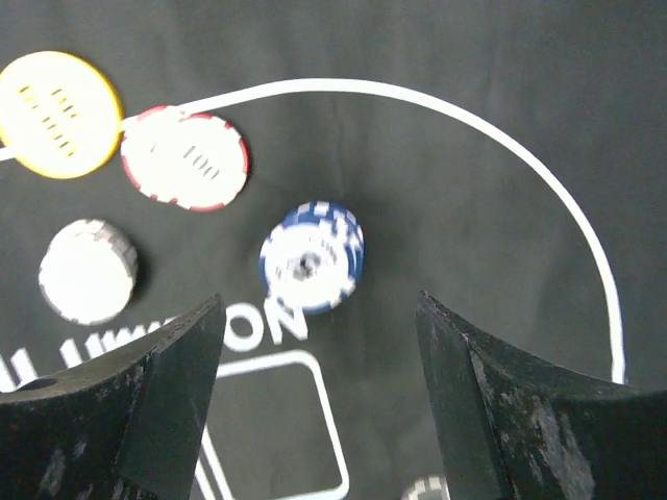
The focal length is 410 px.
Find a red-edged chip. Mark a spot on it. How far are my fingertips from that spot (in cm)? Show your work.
Where the fingertips would meet: at (319, 306), depth ≈ 14.9 cm
Red-edged chip: at (186, 158), depth ≈ 17.9 cm
Forward = object depth - fingertip depth = 17.9 - 14.9 = 3.0 cm
Right of the fingertips ≈ -6.0 cm
Down from the fingertips ≈ -6.1 cm
Total distance = √(forward² + right² + down²) = √(3.0² + (-6.0)² + (-6.1)²) = 9.1 cm
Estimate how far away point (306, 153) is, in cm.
18.4
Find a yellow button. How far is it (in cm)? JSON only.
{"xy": [57, 114], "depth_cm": 17.4}
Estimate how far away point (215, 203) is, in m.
0.183
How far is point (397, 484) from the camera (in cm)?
23.2
